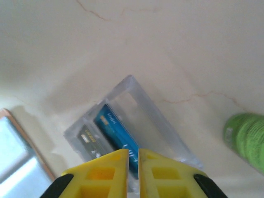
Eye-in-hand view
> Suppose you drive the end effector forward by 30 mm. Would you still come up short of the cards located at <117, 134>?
yes
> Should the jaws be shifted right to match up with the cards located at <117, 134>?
no
